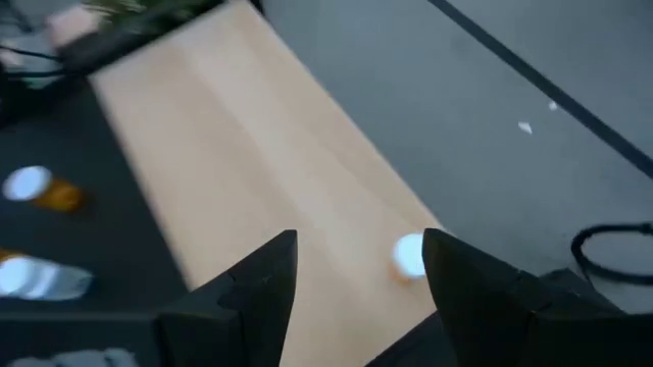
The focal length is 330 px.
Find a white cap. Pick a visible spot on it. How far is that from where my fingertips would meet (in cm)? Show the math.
Where the fingertips would meet: pixel (360, 241), depth ~ 10.9 cm
White cap: pixel (28, 179), depth ~ 41.4 cm
Forward = object depth - fingertip depth = 41.4 - 10.9 = 30.5 cm
Right of the fingertips ~ -39.0 cm
Down from the fingertips ~ -2.5 cm
Total distance = sqrt(forward**2 + right**2 + down**2) = sqrt(30.5**2 + (-39.0)**2 + (-2.5)**2) = 49.6 cm
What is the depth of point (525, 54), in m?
1.507
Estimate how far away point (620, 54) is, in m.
1.467
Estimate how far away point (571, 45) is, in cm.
150.5
